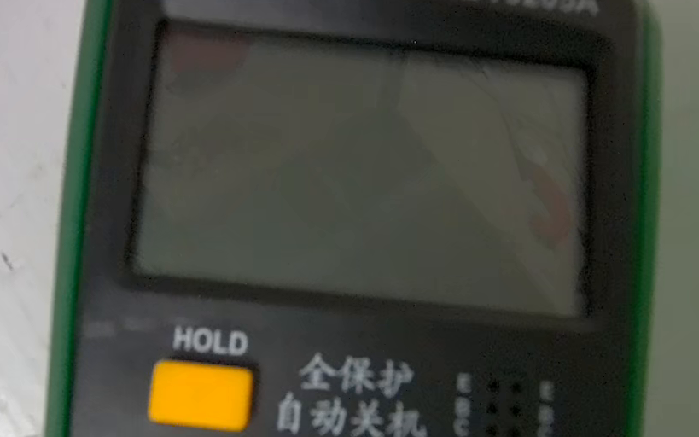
does the point at column 633, row 35 exceed 0.061 m in distance from the camera
Write 1 for yes and 0 for no.
1
does the point at column 151, row 427 exceed 0.1 m in distance from the camera
Write 1 for yes and 0 for no.
0
does the point at column 194, row 421 exceed 0.14 m in distance from the camera
Write 1 for yes and 0 for no.
0
does the point at column 576, row 325 exceed 0.15 m in distance from the camera
Write 1 for yes and 0 for no.
0
does the point at column 219, row 327 exceed 0.15 m in distance from the camera
Write 1 for yes and 0 for no.
0
